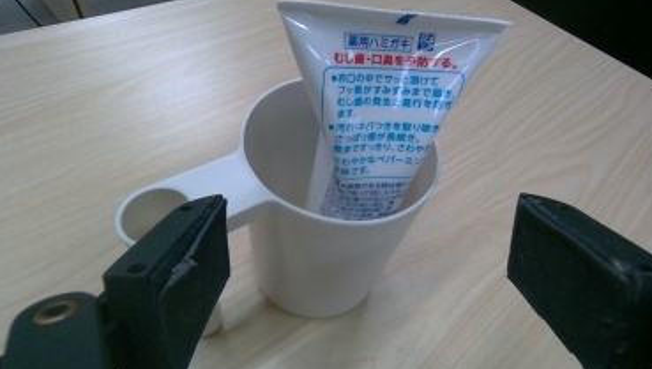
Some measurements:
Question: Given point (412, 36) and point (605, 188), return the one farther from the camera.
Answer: Point (605, 188)

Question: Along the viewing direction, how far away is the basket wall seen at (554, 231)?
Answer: Basket wall not visible

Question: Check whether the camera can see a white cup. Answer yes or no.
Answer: Yes

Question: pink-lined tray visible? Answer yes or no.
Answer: No

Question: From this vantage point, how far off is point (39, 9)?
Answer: 135.2cm

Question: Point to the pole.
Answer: Can't see any pole

